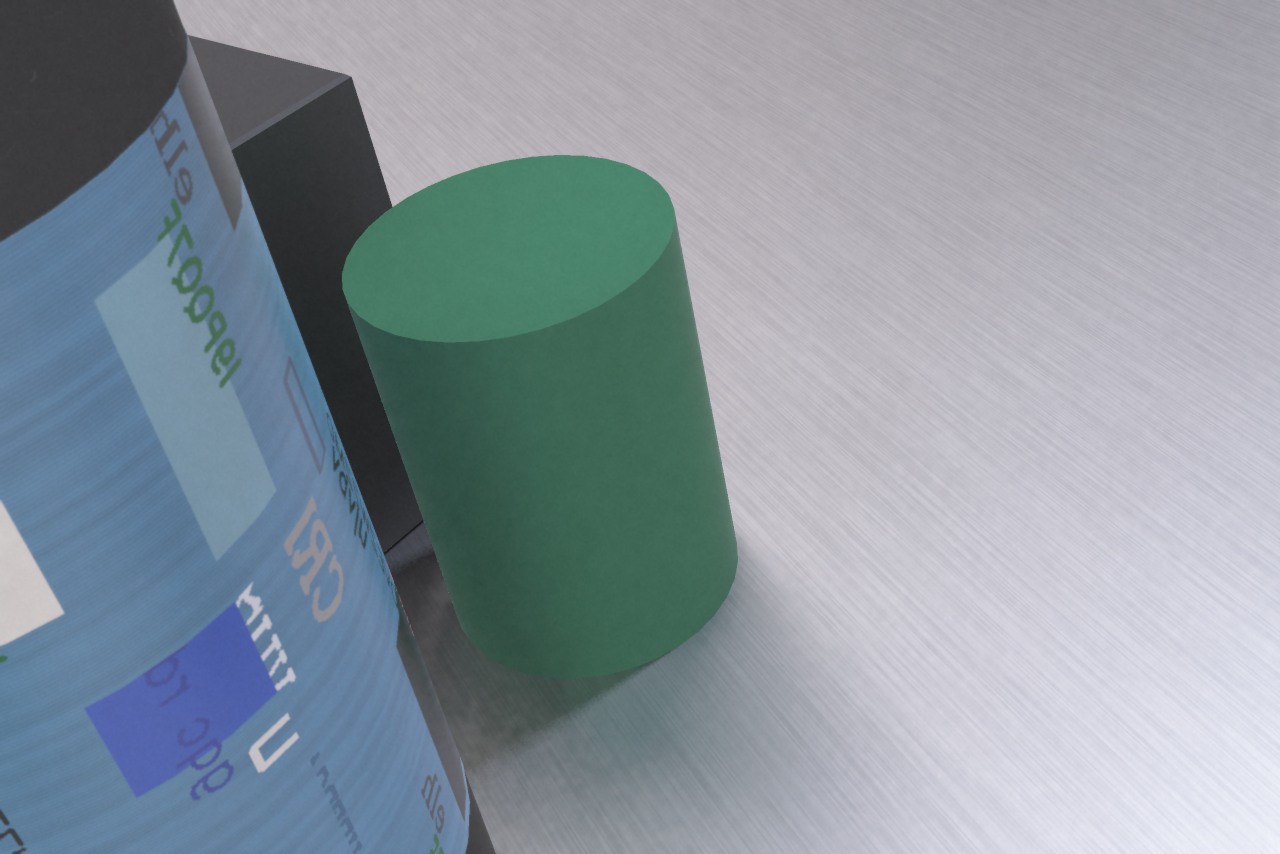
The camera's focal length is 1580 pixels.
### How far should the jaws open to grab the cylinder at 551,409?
2.1 in

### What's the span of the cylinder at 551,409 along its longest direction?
3.6 in

